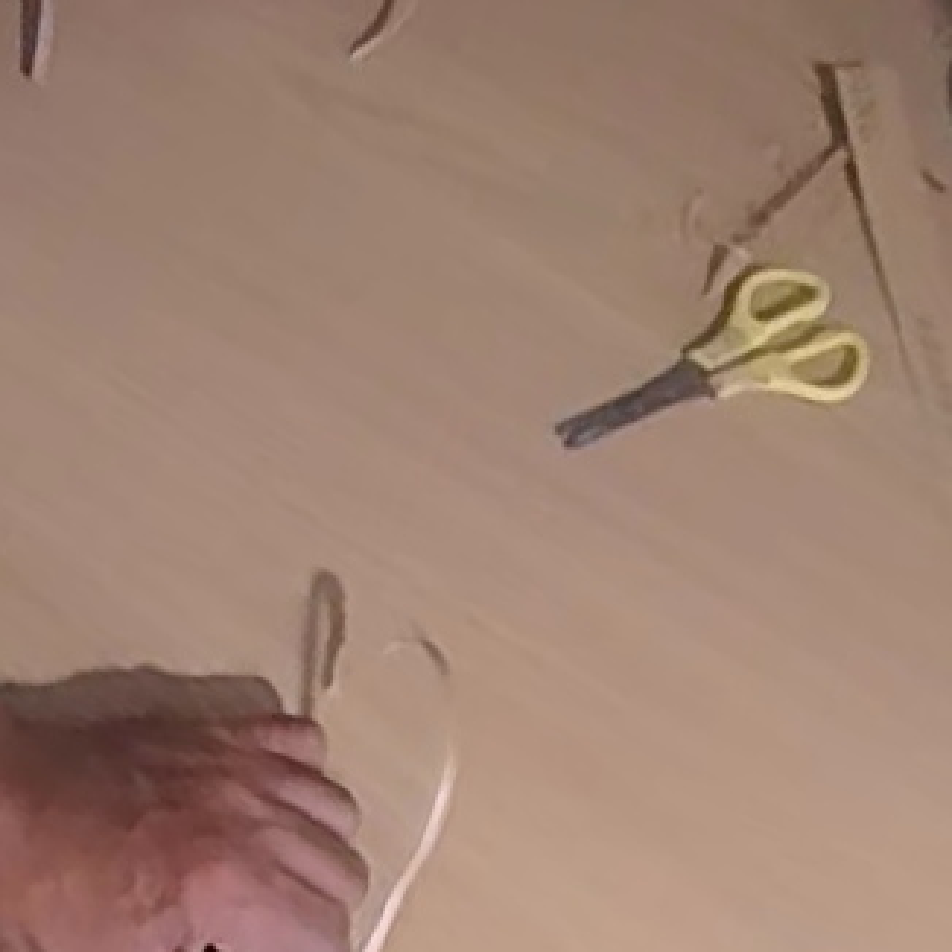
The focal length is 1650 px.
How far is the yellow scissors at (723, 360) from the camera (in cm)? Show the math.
Edges: (556, 424), (870, 369)
Physical size parallel to the image plane ≈ 12.1 cm
Size in the image = sqrt((870 - 556)^2 + (424 - 369)^2) = 319 px
Depth = focal length * physical size / size in the image = 1650 * 12.1 / 319 = 62.6 cm
